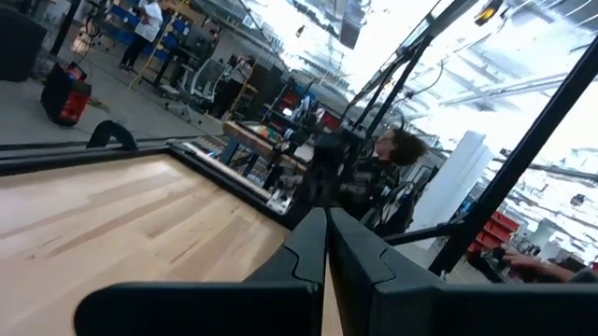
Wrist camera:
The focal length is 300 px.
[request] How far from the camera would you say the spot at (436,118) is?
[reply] I'd estimate 462.7 centimetres.
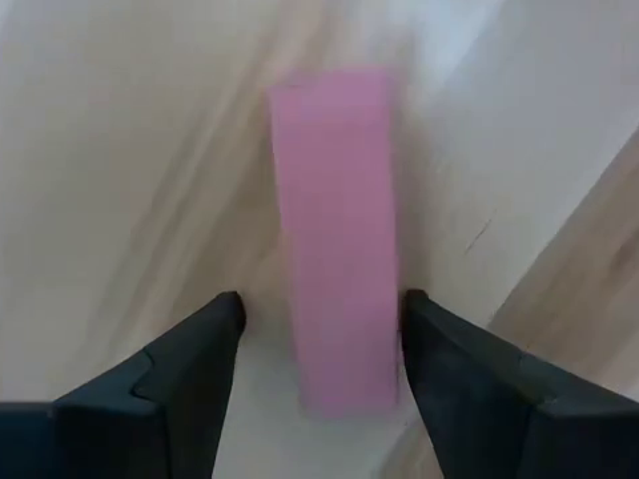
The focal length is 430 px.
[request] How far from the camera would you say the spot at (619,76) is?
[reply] I'd estimate 8.7 centimetres.
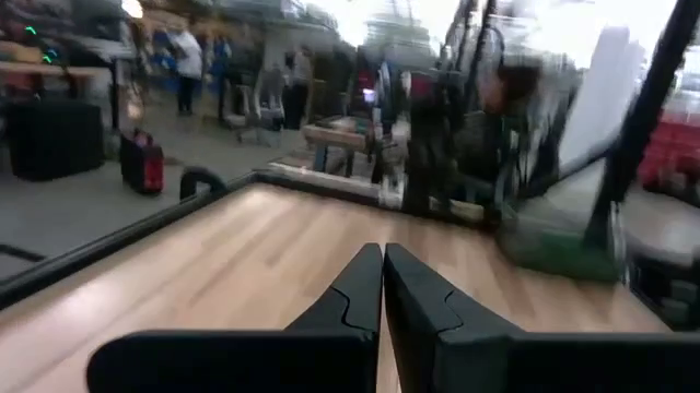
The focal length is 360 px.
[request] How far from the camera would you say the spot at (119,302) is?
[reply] I'd estimate 35.8 centimetres.
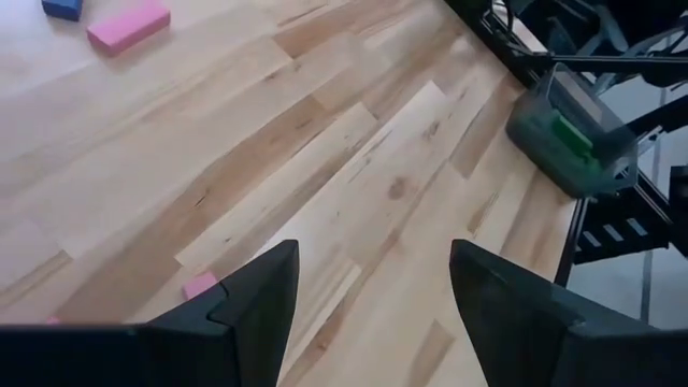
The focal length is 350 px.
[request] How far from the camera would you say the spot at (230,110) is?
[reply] I'd estimate 35.2 centimetres.
